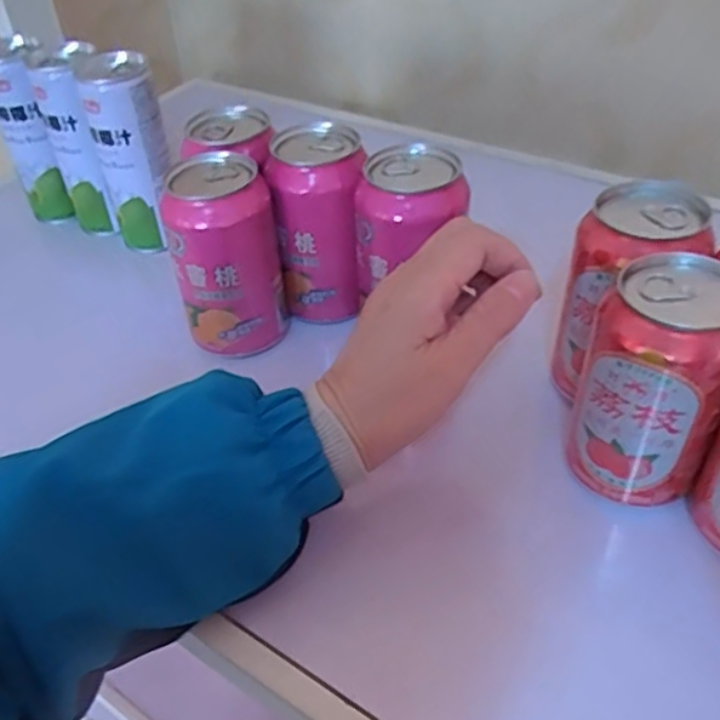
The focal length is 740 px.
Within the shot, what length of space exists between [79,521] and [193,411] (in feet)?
0.216

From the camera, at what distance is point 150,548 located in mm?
297

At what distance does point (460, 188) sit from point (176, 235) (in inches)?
6.25

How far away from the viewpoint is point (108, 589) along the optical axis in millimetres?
295

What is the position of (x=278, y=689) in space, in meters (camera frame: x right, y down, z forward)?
(-0.036, 0.143, 0.308)

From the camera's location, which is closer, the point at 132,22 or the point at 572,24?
the point at 572,24

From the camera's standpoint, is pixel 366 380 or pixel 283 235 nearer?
pixel 366 380

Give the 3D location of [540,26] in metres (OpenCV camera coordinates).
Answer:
(0.147, -0.275, 0.651)

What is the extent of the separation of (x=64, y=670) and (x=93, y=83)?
376 millimetres

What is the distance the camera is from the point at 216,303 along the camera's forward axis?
44.8 cm

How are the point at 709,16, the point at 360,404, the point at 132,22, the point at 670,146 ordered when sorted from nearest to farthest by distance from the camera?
1. the point at 360,404
2. the point at 709,16
3. the point at 670,146
4. the point at 132,22

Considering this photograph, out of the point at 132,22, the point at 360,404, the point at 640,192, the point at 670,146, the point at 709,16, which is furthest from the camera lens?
the point at 132,22

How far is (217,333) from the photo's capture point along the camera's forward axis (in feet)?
1.507

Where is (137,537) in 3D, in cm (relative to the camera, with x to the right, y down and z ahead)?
(-9.1, 7.3, 29.4)

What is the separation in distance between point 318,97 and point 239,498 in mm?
584

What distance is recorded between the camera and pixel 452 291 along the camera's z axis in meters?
0.330

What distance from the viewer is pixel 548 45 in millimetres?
652

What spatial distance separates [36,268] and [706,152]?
56.2cm

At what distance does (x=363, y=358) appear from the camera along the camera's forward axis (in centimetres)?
32.5

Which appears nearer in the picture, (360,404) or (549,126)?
(360,404)

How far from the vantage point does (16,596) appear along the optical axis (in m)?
0.290

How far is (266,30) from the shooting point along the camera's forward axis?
0.836 metres

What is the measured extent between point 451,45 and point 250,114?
0.918 ft
